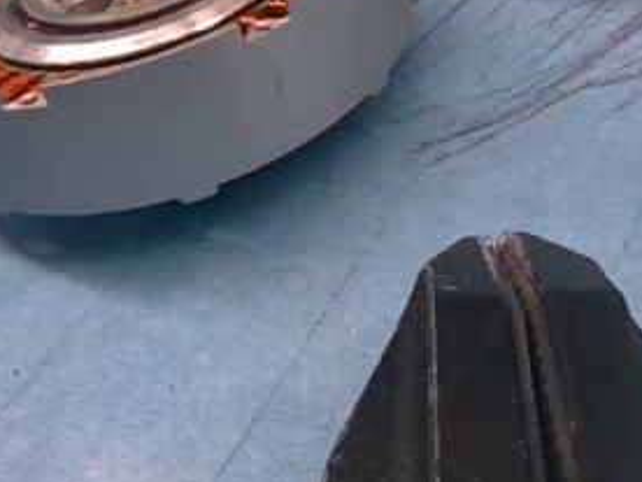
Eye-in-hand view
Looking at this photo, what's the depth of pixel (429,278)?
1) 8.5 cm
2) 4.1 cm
1
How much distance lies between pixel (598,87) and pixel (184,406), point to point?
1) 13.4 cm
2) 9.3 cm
2
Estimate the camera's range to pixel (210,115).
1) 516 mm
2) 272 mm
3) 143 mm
3
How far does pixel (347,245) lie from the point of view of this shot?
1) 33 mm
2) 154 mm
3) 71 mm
2
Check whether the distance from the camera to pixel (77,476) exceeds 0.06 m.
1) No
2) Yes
2
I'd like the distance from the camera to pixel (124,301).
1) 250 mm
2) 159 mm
2
